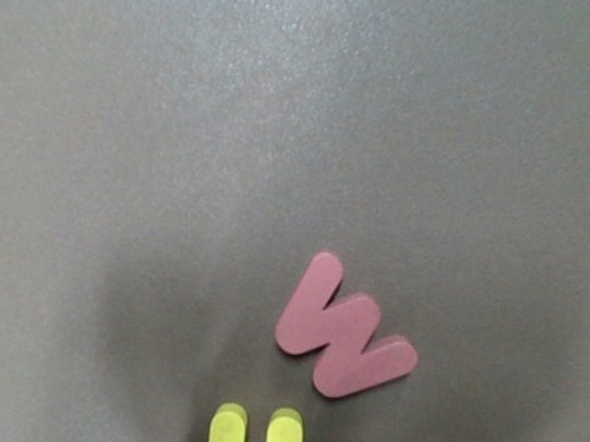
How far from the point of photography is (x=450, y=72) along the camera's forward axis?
0.150 meters

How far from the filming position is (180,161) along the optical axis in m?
0.152

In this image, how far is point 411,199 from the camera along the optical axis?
0.151 m

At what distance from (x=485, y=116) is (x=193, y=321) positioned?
8.8 centimetres

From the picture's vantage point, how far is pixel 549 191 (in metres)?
0.151

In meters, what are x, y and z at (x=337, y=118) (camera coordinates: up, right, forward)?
(0.025, 0.010, 0.150)

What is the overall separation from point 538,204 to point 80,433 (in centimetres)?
12.9

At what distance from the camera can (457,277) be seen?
0.152 meters

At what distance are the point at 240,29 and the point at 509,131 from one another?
0.069m

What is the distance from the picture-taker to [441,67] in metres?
0.150

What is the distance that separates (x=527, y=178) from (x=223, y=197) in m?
0.074

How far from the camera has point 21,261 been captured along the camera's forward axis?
6.02 inches

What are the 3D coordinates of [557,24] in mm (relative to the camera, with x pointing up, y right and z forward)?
(47, 63, 149)

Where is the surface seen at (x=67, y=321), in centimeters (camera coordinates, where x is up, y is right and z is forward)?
(-2.6, -5.7, 15.3)

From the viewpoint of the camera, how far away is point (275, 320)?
153 mm

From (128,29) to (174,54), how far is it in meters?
0.013

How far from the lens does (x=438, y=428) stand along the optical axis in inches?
6.03
